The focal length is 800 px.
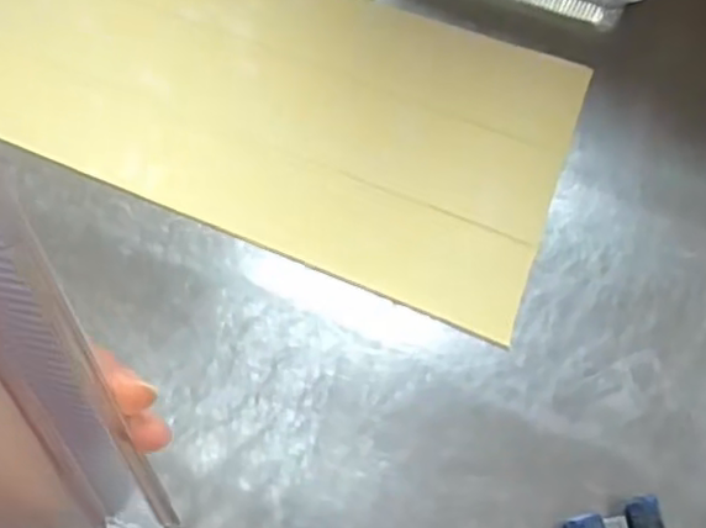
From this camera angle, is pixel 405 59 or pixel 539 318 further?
pixel 405 59

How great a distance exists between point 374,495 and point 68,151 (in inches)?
13.04

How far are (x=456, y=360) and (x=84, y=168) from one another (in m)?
0.307

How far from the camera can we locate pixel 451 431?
562mm

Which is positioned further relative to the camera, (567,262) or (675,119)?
(675,119)

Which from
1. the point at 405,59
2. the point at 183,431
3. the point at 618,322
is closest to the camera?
the point at 183,431

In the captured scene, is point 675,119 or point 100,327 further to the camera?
point 675,119

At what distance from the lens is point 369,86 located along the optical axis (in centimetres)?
65.3

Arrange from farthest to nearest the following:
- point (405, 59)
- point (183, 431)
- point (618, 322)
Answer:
point (405, 59) > point (618, 322) > point (183, 431)

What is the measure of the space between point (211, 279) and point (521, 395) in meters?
0.233

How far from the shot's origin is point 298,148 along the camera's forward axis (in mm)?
627

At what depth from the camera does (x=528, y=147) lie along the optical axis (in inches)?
25.08

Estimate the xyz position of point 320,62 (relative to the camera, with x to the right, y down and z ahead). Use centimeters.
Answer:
(-2.8, -16.8, 65.2)

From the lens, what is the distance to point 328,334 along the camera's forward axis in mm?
575

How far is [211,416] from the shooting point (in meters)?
0.549

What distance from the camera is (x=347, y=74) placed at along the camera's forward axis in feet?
2.144

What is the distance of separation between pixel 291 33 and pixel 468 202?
0.203m

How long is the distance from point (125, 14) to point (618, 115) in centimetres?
41.4

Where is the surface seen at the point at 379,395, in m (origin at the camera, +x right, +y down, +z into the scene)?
(0.017, 0.090, 0.565)

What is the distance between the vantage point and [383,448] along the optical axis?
1.822 ft

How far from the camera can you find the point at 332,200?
616 millimetres

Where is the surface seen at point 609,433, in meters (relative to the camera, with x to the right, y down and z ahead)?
(0.170, 0.113, 0.570)

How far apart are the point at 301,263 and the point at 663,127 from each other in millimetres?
317
